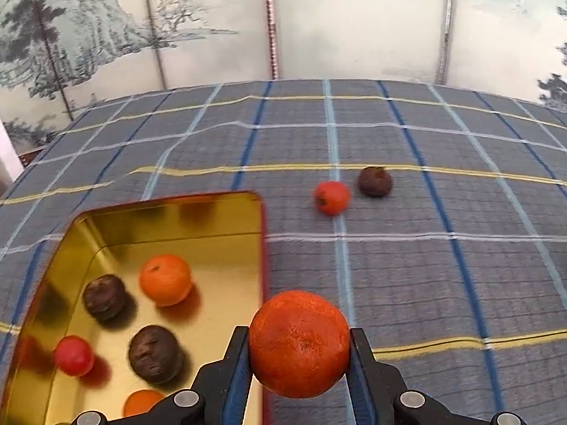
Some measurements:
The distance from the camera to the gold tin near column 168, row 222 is 27.2 centimetres.
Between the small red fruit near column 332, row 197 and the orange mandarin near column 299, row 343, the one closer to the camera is the orange mandarin.
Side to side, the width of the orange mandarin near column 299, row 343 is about 3.2 centimetres.
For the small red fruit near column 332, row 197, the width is 3.4 centimetres.
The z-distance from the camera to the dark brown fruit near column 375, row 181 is 31.0 centimetres.
